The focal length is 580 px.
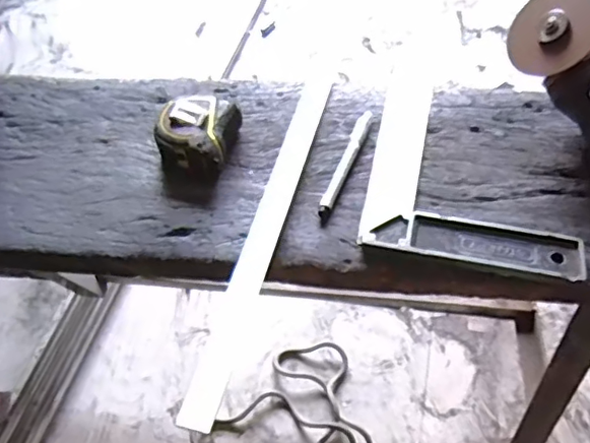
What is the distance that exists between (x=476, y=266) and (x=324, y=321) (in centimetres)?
44.6

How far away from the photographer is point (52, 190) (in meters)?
0.575

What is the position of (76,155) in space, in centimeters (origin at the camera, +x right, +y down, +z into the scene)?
(-22.5, -6.8, 60.2)

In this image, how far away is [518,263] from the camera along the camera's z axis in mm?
490

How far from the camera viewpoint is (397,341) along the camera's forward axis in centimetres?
88.5

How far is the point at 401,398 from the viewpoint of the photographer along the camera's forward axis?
83.5cm

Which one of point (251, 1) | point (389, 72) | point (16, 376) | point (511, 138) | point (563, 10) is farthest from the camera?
point (251, 1)

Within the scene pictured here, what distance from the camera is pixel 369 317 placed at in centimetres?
91.6

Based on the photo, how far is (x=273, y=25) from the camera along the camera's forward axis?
53.14 inches

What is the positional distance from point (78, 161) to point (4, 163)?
0.252 ft

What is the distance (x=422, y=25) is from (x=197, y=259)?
1.022m

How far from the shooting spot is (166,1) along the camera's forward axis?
4.700 feet

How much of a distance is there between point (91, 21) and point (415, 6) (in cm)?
77.5

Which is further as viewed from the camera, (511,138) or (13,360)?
(13,360)

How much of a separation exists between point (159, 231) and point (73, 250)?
79mm

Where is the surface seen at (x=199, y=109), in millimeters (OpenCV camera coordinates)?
(-94, -110, 574)

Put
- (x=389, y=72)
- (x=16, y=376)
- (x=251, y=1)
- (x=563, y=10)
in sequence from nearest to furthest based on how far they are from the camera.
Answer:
(x=563, y=10) < (x=16, y=376) < (x=389, y=72) < (x=251, y=1)

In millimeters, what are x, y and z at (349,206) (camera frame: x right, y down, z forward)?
(51, -14, 545)

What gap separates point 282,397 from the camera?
0.839 m

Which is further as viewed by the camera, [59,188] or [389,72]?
[389,72]

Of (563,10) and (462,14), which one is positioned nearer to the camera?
(563,10)

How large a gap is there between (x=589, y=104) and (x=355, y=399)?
0.510m

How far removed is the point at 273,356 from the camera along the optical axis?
34.70 inches
